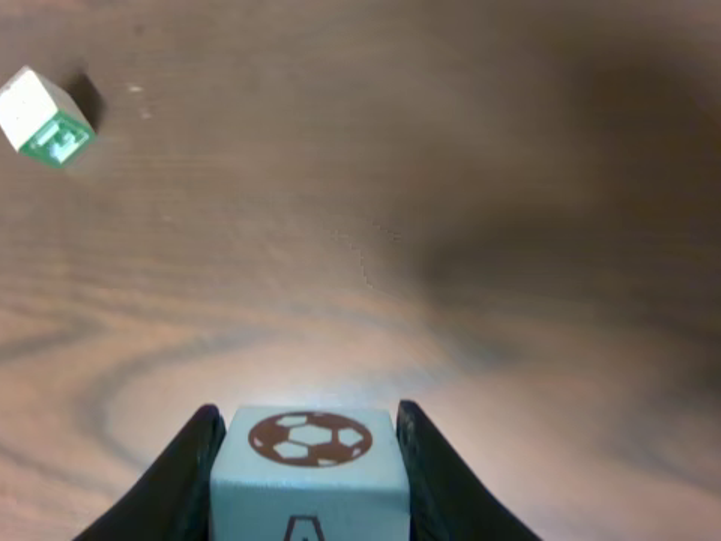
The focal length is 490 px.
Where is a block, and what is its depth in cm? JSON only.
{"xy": [310, 480], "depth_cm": 7.2}
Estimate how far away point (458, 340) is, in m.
0.202
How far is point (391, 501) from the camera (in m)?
0.072
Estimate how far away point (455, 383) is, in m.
0.200
